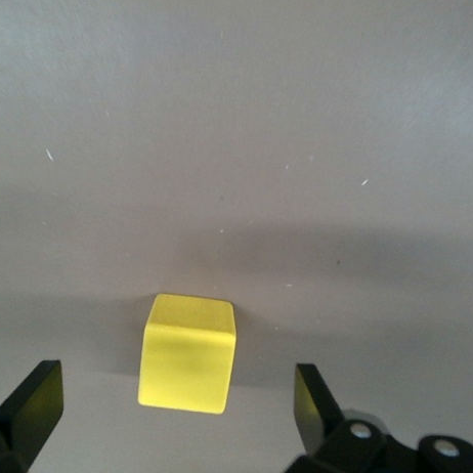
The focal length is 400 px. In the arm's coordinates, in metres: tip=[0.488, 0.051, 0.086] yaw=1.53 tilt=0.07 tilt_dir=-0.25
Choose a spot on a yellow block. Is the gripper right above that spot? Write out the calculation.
Yellow block: pixel (188, 347)
Going straight down, the gripper lands at: (191, 297)
Offset right in the picture ≈ 0.000 m
Offset up in the picture ≈ -0.016 m
Picture right, in the arm's axes = (cos(yaw), sin(yaw)) = (cos(1.53), sin(1.53)) = (0.041, 0.999)
Picture up, in the arm's axes = (-sin(yaw), cos(yaw)) = (-0.999, 0.041)
Move = offset right * picture right + offset up * picture up = 0.000 * (0.041, 0.999) + (-0.016) * (-0.999, 0.041) = (0.016, -0.001) m
Target = tip + move = (0.488, 0.051) + (0.016, -0.001) = (0.504, 0.050) m
Length of the move = sqrt(0.016^2 + (-0.001)^2) = 0.016 m
Lined up (within 0.02 m)? 0.016 < 0.02, so yes
